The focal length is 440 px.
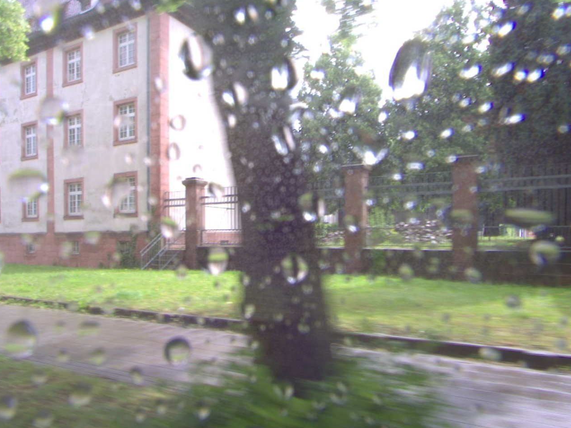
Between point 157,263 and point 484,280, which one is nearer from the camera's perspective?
point 484,280

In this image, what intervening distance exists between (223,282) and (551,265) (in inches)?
352

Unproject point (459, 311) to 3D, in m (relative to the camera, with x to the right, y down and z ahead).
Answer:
(2.74, 1.50, 7.19)

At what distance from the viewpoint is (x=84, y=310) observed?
8296 millimetres

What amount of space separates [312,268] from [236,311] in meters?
5.16

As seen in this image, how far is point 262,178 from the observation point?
8.13 ft

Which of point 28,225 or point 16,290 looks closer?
point 16,290

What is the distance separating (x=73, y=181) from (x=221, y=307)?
17642 mm

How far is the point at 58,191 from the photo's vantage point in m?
22.6

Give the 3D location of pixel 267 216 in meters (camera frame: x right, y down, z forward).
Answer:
(-0.10, 0.01, 2.43)

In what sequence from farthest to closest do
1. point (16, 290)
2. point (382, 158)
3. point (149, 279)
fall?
1. point (382, 158)
2. point (149, 279)
3. point (16, 290)

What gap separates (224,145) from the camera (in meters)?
2.62

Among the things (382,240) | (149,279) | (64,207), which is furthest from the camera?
(64,207)

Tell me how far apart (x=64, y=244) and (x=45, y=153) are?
16.6 feet

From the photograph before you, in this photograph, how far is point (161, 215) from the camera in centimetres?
1924

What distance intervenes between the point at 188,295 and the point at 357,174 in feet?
26.5

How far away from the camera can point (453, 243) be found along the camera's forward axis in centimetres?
1386

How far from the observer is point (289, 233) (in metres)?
2.41

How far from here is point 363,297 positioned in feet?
27.5

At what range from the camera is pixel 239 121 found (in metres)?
2.53

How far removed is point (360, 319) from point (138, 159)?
1609 centimetres

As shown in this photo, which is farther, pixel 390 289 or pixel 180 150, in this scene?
pixel 180 150

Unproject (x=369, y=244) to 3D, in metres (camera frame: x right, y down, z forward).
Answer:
(2.82, 1.03, 15.29)
